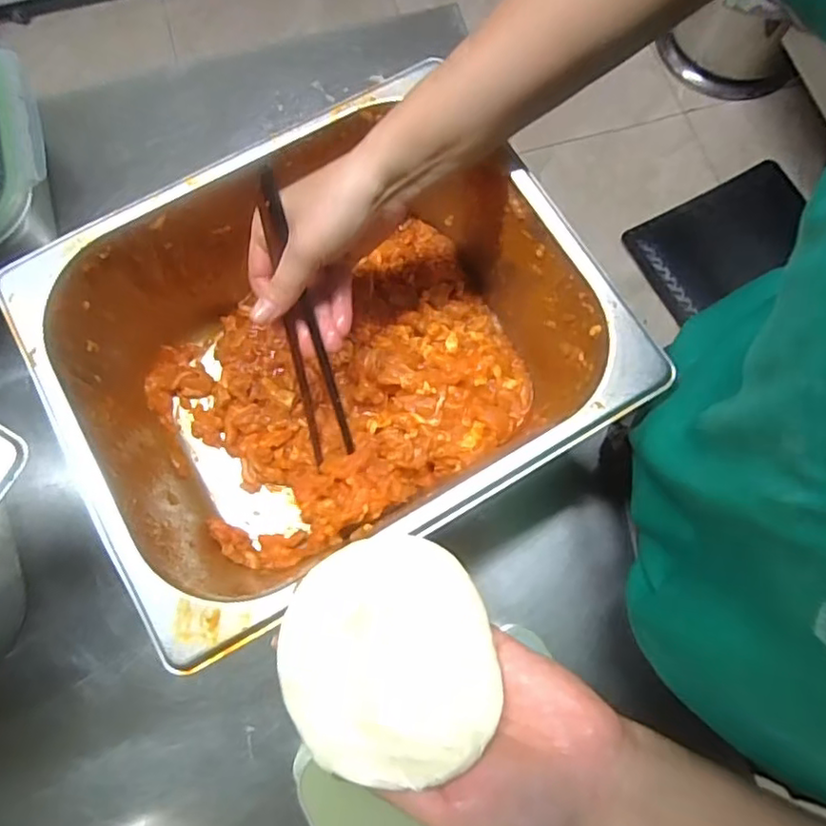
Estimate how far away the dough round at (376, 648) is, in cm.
29.9
